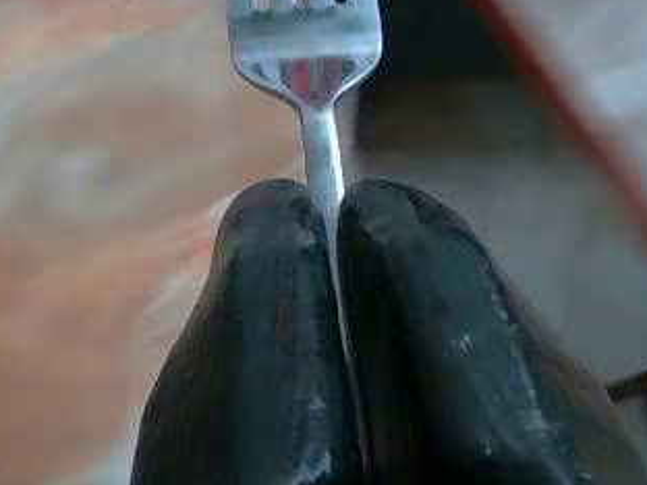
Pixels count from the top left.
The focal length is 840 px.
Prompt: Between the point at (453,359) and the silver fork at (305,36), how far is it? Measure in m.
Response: Around 0.072 m, point to point.

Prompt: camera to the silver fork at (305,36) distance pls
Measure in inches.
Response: Depth: 4.9 in.

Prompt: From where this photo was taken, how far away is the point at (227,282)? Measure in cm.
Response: I'd say 7.6 cm.

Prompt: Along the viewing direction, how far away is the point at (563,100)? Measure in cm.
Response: Its depth is about 36.0 cm.

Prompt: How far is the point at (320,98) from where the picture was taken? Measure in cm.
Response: Roughly 12.0 cm from the viewpoint.

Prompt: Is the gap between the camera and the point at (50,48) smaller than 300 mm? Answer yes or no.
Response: no

